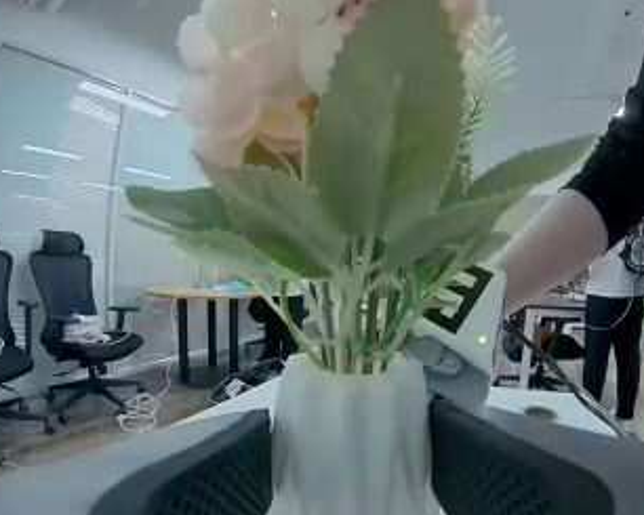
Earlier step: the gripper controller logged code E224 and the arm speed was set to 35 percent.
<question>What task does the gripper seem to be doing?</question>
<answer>It seems to be gripping a vase of flowers, perhaps to pick it up or set it down.</answer>
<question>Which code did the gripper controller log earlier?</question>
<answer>E224</answer>
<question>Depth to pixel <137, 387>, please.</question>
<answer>204.6 centimeters</answer>
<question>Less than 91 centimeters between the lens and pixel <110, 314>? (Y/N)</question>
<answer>N</answer>
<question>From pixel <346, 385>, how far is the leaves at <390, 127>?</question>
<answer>6.7 centimeters</answer>
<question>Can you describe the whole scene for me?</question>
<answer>A white vase holding pale pink flowers and green leaves sits between two dark gripper jaws in an office-like room. Black office chairs and a round-ended wooden table are behind it on the left, with loose cables on the floor. On the right, someone's arm in a black sleeve reaches in, and another person in dark trousers stands further back.</answer>
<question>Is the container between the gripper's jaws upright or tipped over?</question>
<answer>It is upright.</answer>
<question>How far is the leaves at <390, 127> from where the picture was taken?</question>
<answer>6.9 centimeters</answer>
